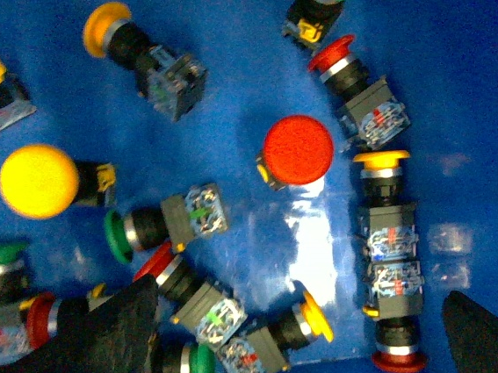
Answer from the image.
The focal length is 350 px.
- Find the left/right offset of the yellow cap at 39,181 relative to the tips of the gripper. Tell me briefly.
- Probably 12.6 cm left.
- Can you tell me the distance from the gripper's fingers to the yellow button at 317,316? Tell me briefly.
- Estimated at 13.6 cm.
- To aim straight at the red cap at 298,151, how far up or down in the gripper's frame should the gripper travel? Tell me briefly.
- Around 0.6 cm up, I think.
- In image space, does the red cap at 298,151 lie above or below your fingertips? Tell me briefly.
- The red cap at 298,151 appears above the fingertips in the photo.
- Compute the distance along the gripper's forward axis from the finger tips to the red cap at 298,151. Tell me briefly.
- Something like 10.3 cm.
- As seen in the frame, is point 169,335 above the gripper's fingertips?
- No.
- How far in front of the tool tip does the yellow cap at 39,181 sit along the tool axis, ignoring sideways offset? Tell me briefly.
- Close to 8.6 cm.
